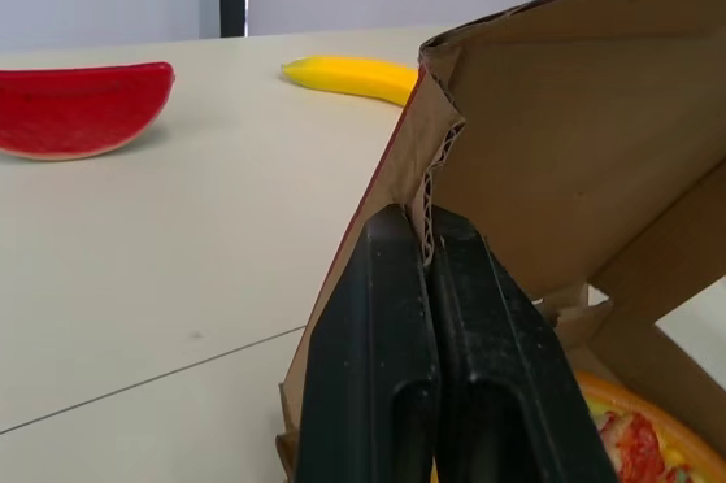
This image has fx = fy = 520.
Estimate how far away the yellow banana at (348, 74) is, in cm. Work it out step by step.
Physical size ≈ 3.5 cm
Edge pixels: (345, 92), (352, 57)
Size in pixels = √((352 - 345)² + (92 - 57)²) = 36 px
Depth = focal length · physical size / size in pixels = 520 · 3.5 / 36 = 50.6 cm
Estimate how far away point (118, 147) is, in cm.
37.8
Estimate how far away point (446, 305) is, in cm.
6.5
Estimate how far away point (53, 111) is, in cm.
33.3
